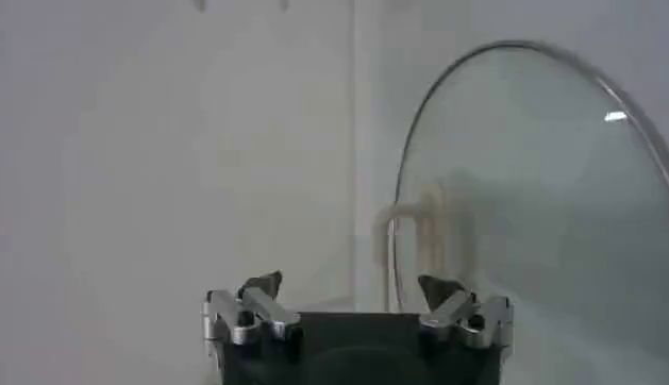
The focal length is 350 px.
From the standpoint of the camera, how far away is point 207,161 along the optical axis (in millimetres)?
576

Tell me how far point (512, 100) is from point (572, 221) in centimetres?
8.2

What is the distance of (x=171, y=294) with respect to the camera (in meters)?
0.593

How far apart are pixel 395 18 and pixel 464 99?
0.187m

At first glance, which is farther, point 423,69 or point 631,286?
point 423,69

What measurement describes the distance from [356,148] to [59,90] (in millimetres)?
466

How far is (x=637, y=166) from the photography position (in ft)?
0.469

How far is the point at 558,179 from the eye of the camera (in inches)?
7.15

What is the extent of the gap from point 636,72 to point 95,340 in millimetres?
754

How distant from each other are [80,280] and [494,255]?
634 mm

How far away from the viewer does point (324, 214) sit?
0.604 meters

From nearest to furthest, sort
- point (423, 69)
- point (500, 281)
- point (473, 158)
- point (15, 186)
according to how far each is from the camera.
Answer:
point (500, 281) < point (473, 158) < point (423, 69) < point (15, 186)

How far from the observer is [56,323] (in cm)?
57.9

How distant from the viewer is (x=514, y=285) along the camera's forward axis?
217 mm

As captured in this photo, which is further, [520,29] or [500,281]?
[500,281]

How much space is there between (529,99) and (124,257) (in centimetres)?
61.5

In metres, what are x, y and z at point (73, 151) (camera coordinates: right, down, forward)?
(-0.408, -0.064, 0.550)

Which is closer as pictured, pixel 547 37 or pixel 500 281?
pixel 547 37

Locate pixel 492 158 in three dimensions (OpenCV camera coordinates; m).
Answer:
(0.105, -0.022, 0.232)

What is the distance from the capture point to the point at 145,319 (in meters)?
0.593

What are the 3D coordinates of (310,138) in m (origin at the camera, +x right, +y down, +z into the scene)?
(-0.041, -0.090, 0.589)

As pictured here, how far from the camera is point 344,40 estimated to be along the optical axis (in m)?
0.581

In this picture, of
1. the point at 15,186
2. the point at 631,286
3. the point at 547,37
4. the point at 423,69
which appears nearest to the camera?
the point at 631,286
